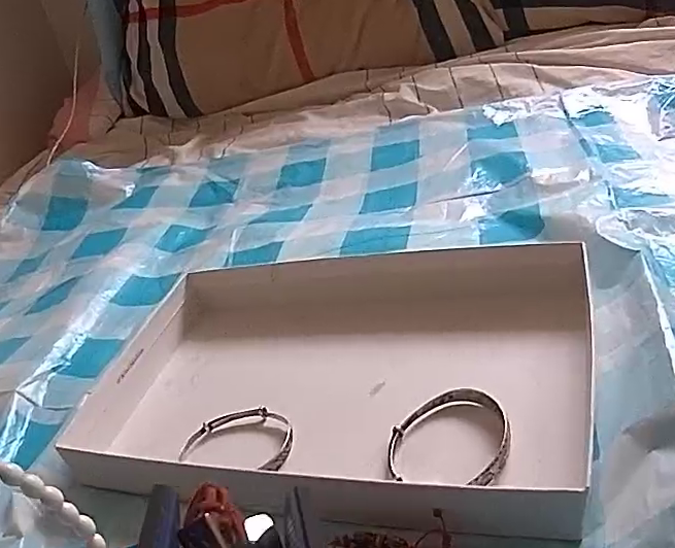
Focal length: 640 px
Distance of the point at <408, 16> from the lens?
About 36 inches

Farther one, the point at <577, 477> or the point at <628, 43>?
The point at <628, 43>

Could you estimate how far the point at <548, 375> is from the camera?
About 13 inches

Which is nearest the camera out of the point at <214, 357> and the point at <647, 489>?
The point at <647, 489>

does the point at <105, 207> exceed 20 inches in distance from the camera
Yes

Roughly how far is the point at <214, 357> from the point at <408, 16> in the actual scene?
About 27 inches

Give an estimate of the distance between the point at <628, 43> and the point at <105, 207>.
About 29 inches

